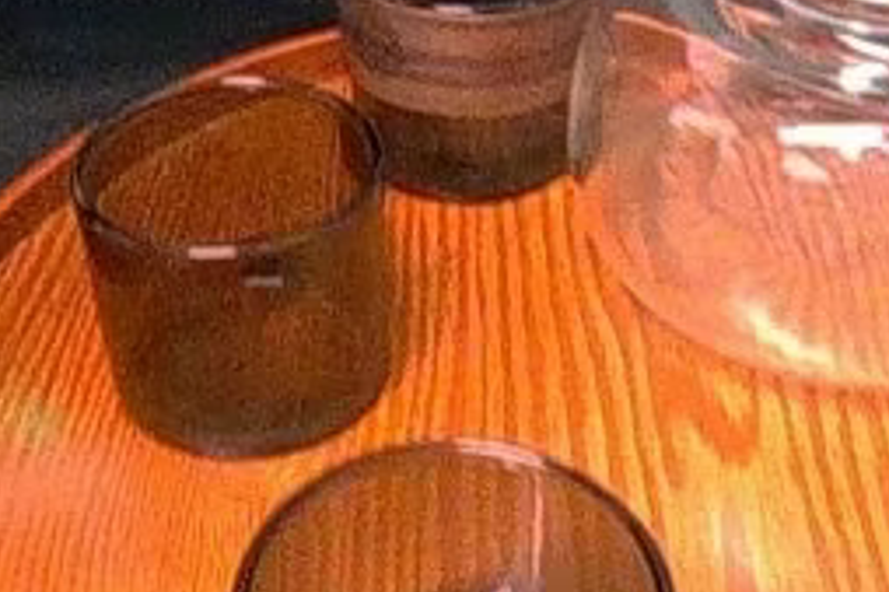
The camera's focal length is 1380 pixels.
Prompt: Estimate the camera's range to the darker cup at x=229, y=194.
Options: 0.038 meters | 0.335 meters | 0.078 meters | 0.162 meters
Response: 0.335 meters

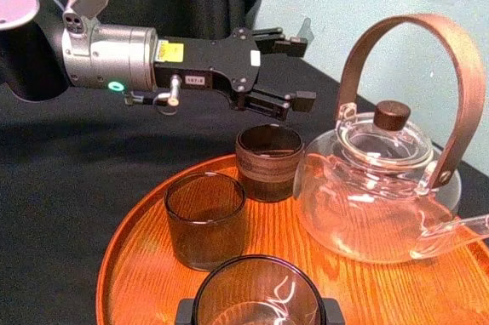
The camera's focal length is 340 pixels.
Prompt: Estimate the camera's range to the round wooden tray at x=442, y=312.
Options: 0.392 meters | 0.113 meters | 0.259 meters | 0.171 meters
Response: 0.259 meters

